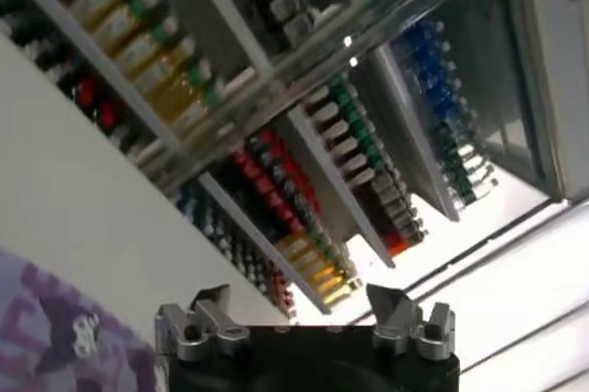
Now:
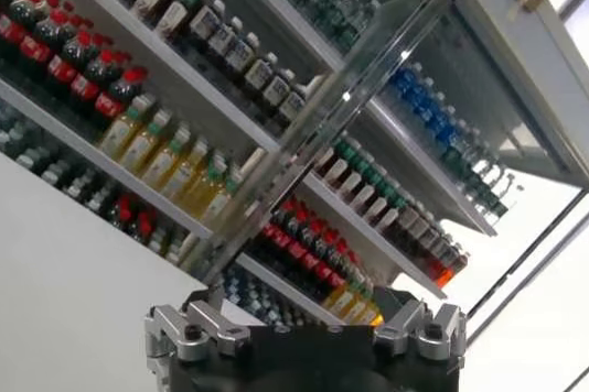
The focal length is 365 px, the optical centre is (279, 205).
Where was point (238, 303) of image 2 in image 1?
[193, 222]
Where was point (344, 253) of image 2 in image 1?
[310, 201]
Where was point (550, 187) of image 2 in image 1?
[521, 190]
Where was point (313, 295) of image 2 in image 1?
[269, 234]
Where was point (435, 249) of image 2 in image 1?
[397, 219]
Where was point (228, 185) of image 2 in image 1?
[209, 97]
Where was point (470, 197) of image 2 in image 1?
[446, 178]
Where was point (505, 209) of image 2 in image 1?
[474, 199]
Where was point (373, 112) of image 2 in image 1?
[379, 63]
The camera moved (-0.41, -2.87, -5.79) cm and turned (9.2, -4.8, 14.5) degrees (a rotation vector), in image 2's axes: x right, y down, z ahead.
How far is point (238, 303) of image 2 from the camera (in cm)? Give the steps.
In image 1: (193, 222)
Lens distortion: small
Without the rotation = (193, 222) rotated by (-9.2, 4.8, -14.5) degrees = (237, 298)
Disparity in y = 298 − 303 = -5 px, too small to triangulate
Estimated depth ≈ 132.4 cm
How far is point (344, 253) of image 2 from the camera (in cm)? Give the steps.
In image 1: (310, 201)
Lens distortion: small
Without the rotation = (310, 201) rotated by (-9.2, 4.8, -14.5) degrees = (347, 248)
Disparity in y = 248 − 253 = -5 px, too small to triangulate
Estimated depth ≈ 140.0 cm
